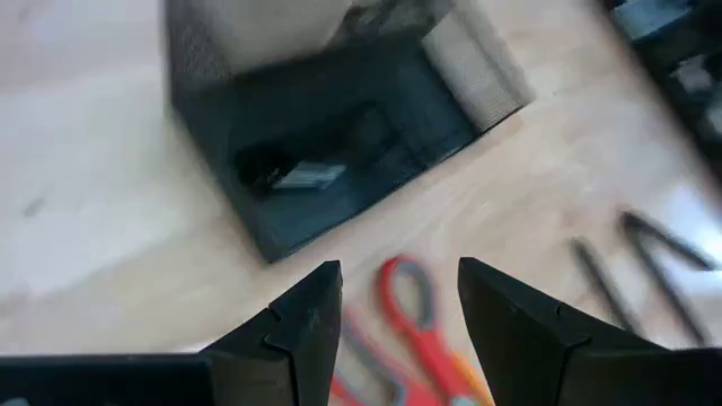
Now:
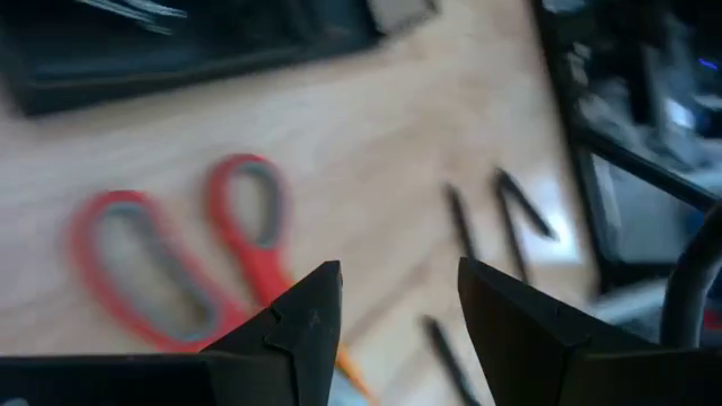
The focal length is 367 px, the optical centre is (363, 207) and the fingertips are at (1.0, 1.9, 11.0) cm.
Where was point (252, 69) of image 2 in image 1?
[389, 191]
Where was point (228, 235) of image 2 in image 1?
[398, 324]
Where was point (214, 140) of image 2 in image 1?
[375, 249]
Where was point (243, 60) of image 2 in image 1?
[382, 189]
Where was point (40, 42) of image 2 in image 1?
[274, 216]
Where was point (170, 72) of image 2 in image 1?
[343, 217]
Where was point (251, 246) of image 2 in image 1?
[416, 331]
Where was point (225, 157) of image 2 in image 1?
[384, 260]
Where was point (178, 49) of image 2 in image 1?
[343, 198]
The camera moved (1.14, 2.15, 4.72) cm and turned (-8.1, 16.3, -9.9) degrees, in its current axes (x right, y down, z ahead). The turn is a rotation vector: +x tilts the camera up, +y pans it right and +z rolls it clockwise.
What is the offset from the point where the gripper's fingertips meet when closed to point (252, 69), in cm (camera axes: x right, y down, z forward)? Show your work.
Same point in image 1: (389, 191)
Lens distortion: small
Without the rotation = (389, 191) rotated by (8.1, -16.3, 9.9) degrees = (290, 133)
Disparity in y = 133 - 69 = 64 px
Pixels from centre = 133 - 207 = -74 px
Depth = (focal length * move down - pixels from centre * move ahead) / disparity = (367 * 2.15 - (-74) * 4.72) / 64 = (789.05 - (-349.28)) / 64 = 1138.33 / 64 = 17.8 cm
Right of the camera = (x - centre x) * depth / focal length = (252 - 363) * 17.8 / 367 = -5.4 cm
Down from the camera = (y - centre y) * depth / focal length = (69 - 207) * 17.8 / 367 = -6.7 cm
From the fingertips = (right, down, depth) - fingertips = (-5.4, -6.7, 17.8) - (1.0, 1.9, 11.0) = (-6.4, -8.6, 6.8) cm
If I closed now, would that point be between the fingertips? no
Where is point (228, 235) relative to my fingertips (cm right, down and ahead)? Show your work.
Same point in image 1: (398, 324)
Lens distortion: small
Without the rotation = (398, 324) rotated by (8.1, -16.3, 9.9) degrees = (277, 266)
Disparity in x = 277 - 228 = 49 px
Pixels from centre = 277 - 363 = -86 px
Depth = (focal length * move right - pixels from centre * move ahead) / disparity = (367 * 1.14 - (-86) * 4.72) / 49 = (418.38 - (-405.92)) / 49 = 824.3 / 49 = 16.8 cm
Right of the camera = (x - centre x) * depth / focal length = (228 - 363) * 16.8 / 367 = -6.2 cm
Down from the camera = (y - centre y) * depth / focal length = (235 - 207) * 16.8 / 367 = 1.3 cm
From the fingertips = (right, down, depth) - fingertips = (-6.2, 1.3, 16.8) - (1.0, 1.9, 11.0) = (-7.2, -0.6, 5.8) cm
If I closed now, would that point be between the fingertips? no
